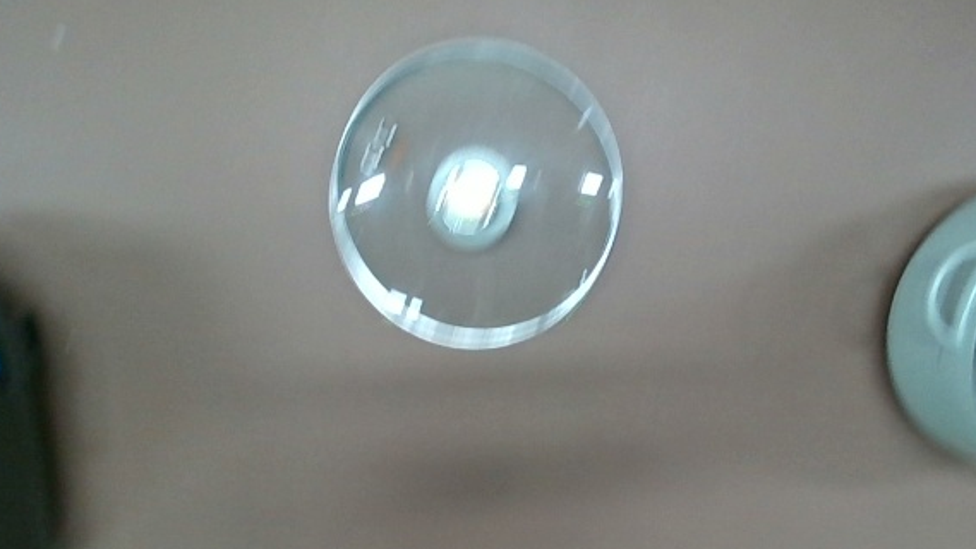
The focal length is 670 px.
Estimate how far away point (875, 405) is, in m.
0.609
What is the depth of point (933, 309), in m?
0.498
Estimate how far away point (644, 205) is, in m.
0.566
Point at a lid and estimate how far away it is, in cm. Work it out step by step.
Position in the image: (475, 189)
Opposite edges: (445, 345), (506, 41)
Span in pixels = √((506 − 445)² + (345 − 41)²) = 310 px
True span ≈ 25.6 cm
Distance from the camera = focal length × true span / span in pixels = 670 × 25.6 / 310 = 55.3 cm
